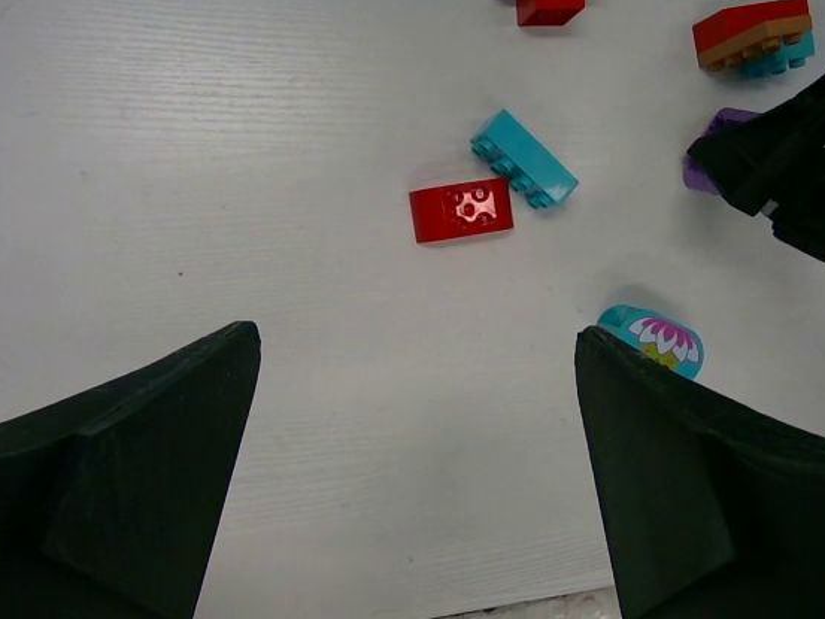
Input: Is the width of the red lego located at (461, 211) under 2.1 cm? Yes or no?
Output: no
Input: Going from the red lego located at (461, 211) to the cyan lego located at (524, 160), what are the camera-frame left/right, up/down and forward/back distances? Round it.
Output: right: 4 cm / up: 3 cm / back: 1 cm
